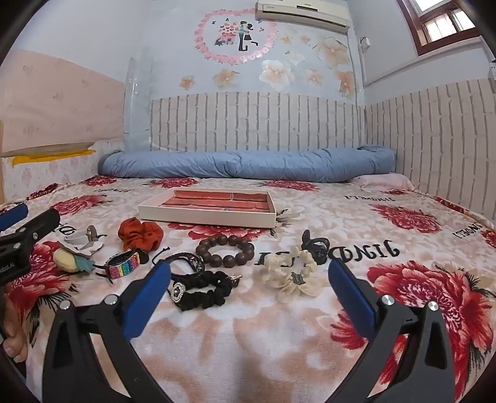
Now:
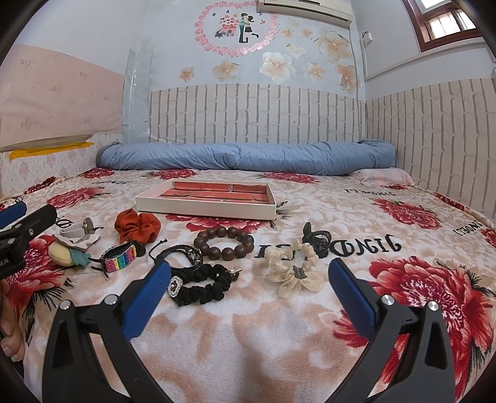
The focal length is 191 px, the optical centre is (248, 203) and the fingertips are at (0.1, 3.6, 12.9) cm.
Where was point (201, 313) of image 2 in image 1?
[203, 317]
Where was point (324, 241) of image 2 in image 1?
[322, 248]
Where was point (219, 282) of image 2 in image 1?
[220, 288]
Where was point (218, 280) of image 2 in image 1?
[219, 286]
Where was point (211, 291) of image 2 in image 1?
[213, 296]
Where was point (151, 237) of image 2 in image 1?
[154, 245]
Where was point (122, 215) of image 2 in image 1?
[125, 224]
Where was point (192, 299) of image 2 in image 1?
[194, 304]
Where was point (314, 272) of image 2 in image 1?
[313, 277]
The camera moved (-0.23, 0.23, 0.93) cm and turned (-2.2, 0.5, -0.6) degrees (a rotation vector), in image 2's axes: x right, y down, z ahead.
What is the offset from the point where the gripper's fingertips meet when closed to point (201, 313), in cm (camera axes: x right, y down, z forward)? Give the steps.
Match in image 1: (203, 317)
Lens distortion: too large to triangulate
Depth by eye ≈ 15.1 cm
Right of the camera ≈ -4.3 cm
Down from the camera ≈ 10.1 cm
From the fingertips = (right, down, depth) − fingertips = (-4.3, 10.1, 15.1) − (0.1, 3.6, 12.9) = (-4.4, 6.5, 2.2) cm
Is that point where the fingertips would close? no
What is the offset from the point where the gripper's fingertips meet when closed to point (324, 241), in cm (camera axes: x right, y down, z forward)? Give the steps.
Match in image 1: (322, 248)
Lens distortion: small
With the camera's turn undone = (322, 248) rotated by (2.2, -0.5, 0.6) degrees = (319, 241)
Parallax in x = 319 − 324 = -5 px, too small to triangulate
Depth by eye ≈ 26.4 cm
Right of the camera ≈ 11.2 cm
Down from the camera ≈ 5.7 cm
From the fingertips = (right, down, depth) − fingertips = (11.2, 5.7, 26.4) − (0.1, 3.6, 12.9) = (11.1, 2.1, 13.5) cm
Is that point where the fingertips would close? no
